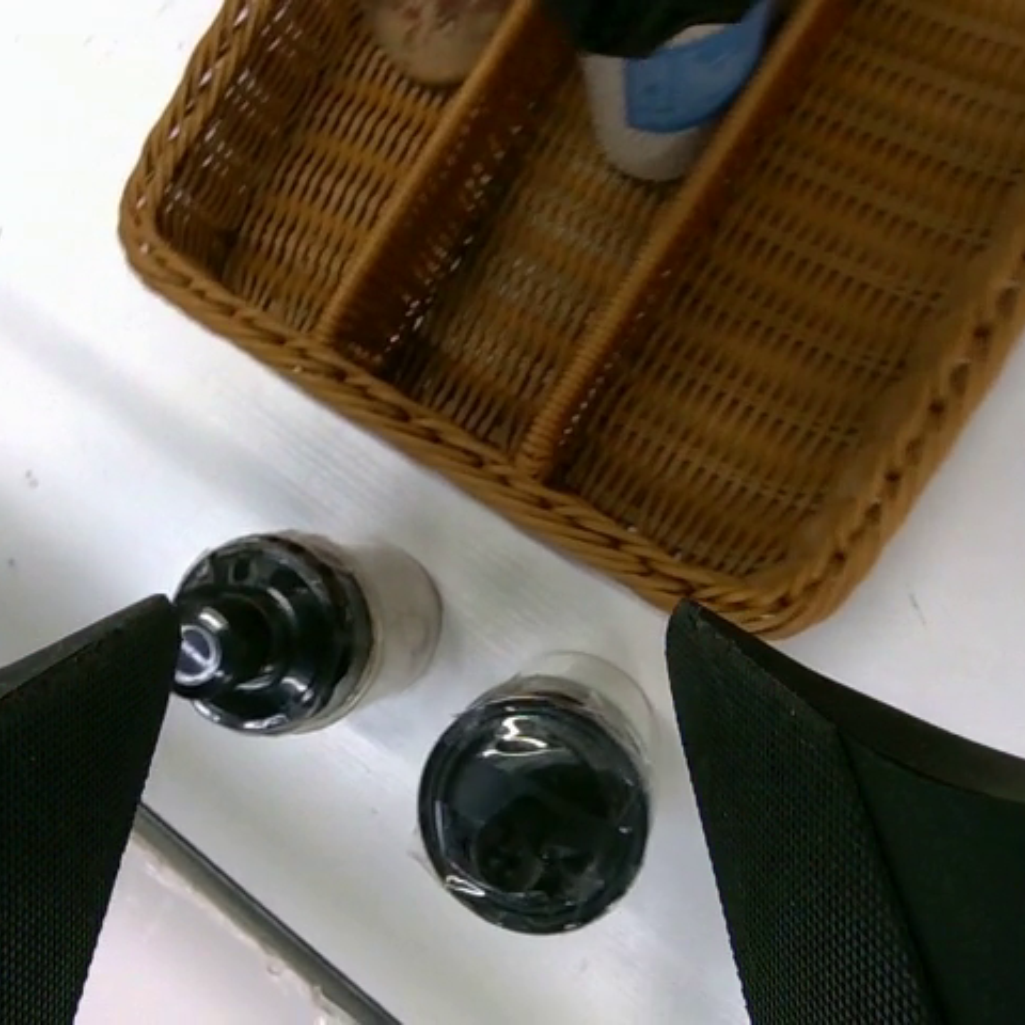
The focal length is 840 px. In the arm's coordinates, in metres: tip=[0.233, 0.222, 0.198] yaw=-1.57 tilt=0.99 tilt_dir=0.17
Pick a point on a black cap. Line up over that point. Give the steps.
Black cap: pixel (534, 816)
Spot straight below the gripper: (558, 602)
Error right in the picture ≈ 0.008 m (measured parallel to the ground, though from here the point appears left of the landing spot)
Error up in the picture ≈ -0.053 m
Picture right, in the arm's axes = (cos(yaw), sin(yaw)) = (cos(-1.57), sin(-1.57)) = (0.001, -1.000)
Picture up, in the arm's axes = (-sin(yaw), cos(yaw)) = (1.000, 0.001)
Move = error right × picture right + error up × picture up = 0.008 × (0.001, -1.000) + (-0.053) × (1.000, 0.001) = (-0.053, -0.008) m
Target = tip + move = (0.233, 0.222) + (-0.053, -0.008) = (0.180, 0.214) m
Distance to move = √((-0.053)² + (-0.008)²) = 0.054 m
Lined up already (within 0.02 m)? 0.054 ≥ 0.02, so no
